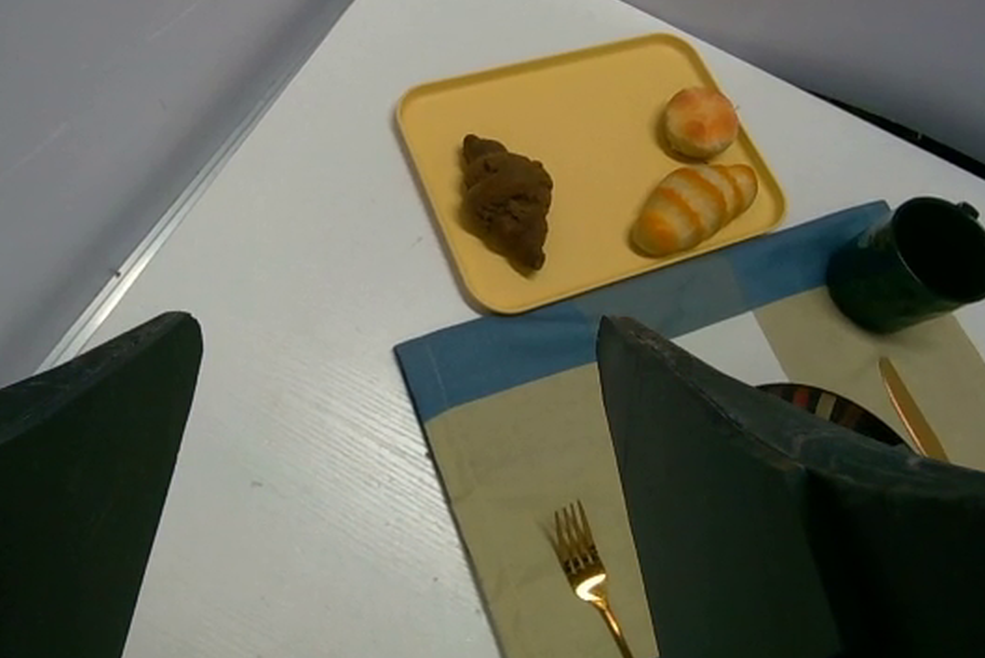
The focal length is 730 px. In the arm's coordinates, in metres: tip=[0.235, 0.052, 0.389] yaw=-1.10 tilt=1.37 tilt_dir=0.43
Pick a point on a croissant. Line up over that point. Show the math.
Croissant: at (507, 187)
Spot straight below the gripper: (313, 537)
Error right in the image ≈ 0.128 m
Error up in the image ≈ 0.251 m
Image right, in the arm's axes = (cos(yaw), sin(yaw)) = (cos(-1.10), sin(-1.10)) = (0.454, -0.891)
Image up, in the arm's axes = (-sin(yaw), cos(yaw)) = (0.891, 0.454)
Move = error right * image right + error up * image up = 0.128 * (0.454, -0.891) + 0.251 * (0.891, 0.454) = (0.282, 0.000) m
Goal = tip + move = (0.235, 0.052) + (0.282, 0.000) = (0.517, 0.052) m
Length of the move = sqrt(0.282^2 + 0.000^2) = 0.282 m
Lined up before the move (within 0.02 m)? 0.282 >= 0.02, so no
